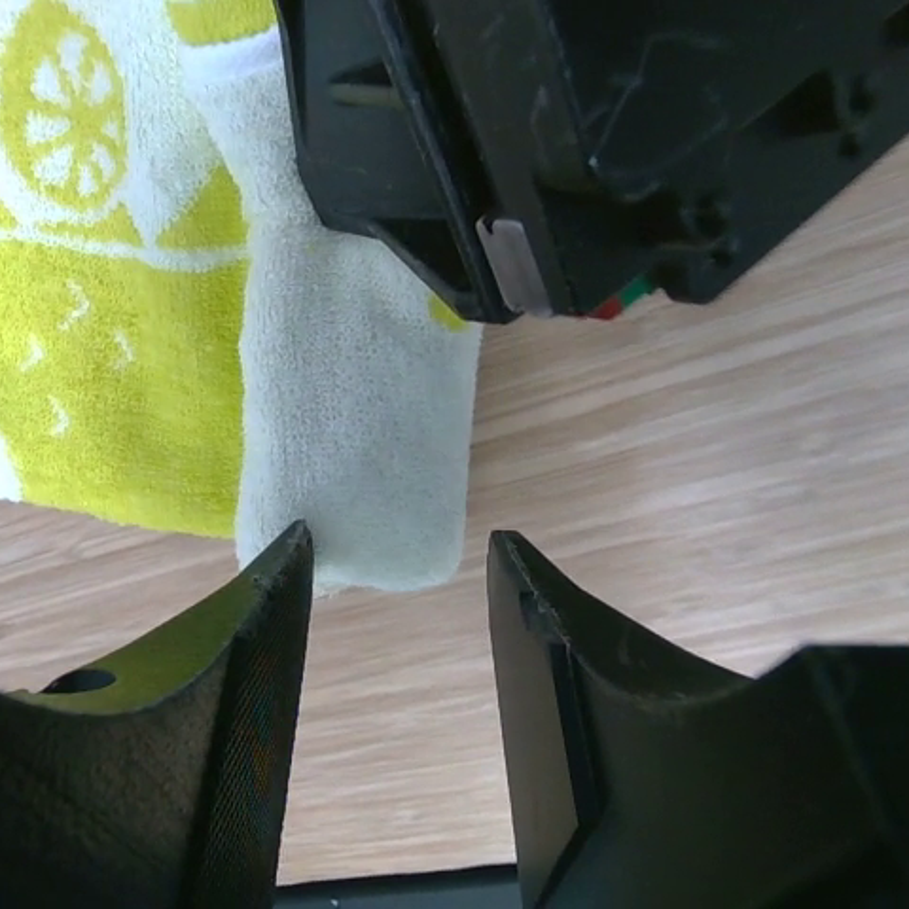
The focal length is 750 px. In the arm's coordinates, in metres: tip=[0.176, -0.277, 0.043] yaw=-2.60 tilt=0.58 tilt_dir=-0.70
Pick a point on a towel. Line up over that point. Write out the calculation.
Towel: at (99, 311)
Spot straight below the gripper: (406, 547)
Error right in the picture ~ -0.071 m
Error up in the picture ~ 0.044 m
Picture right, in the arm's axes = (cos(yaw), sin(yaw)) = (cos(-2.60), sin(-2.60)) = (-0.857, -0.516)
Picture up, in the arm's axes = (-sin(yaw), cos(yaw)) = (0.516, -0.857)
Move = error right * picture right + error up * picture up = -0.071 * (-0.857, -0.516) + 0.044 * (0.516, -0.857) = (0.084, -0.001) m
Target = tip + move = (0.176, -0.277) + (0.084, -0.001) = (0.260, -0.278) m
Length of the move = sqrt(0.084**2 + (-0.001)**2) = 0.084 m
Lined up to begin with (within 0.02 m)? 0.084 >= 0.02, so no
